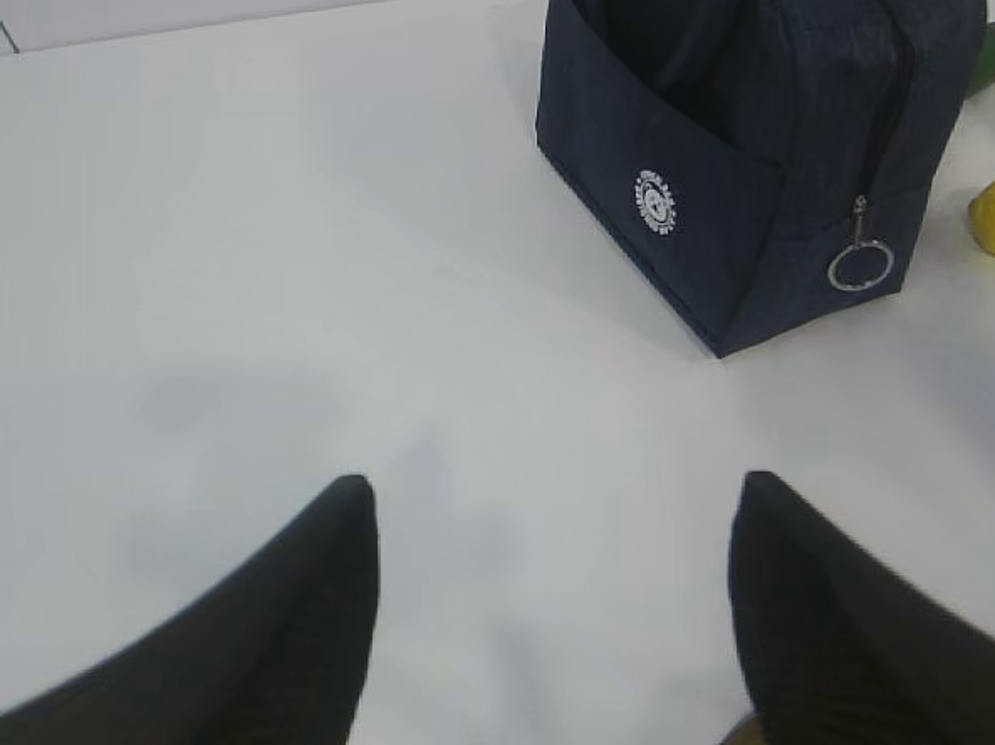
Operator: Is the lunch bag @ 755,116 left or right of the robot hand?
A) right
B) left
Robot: A) right
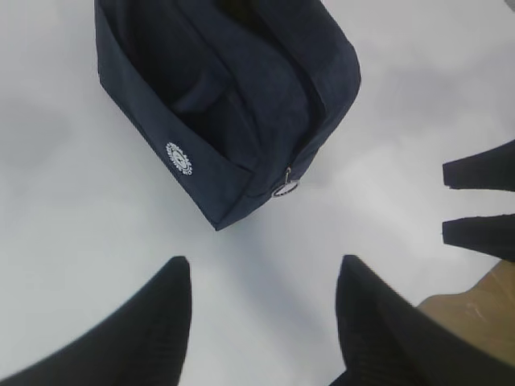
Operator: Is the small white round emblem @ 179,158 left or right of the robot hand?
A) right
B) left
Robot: B) left
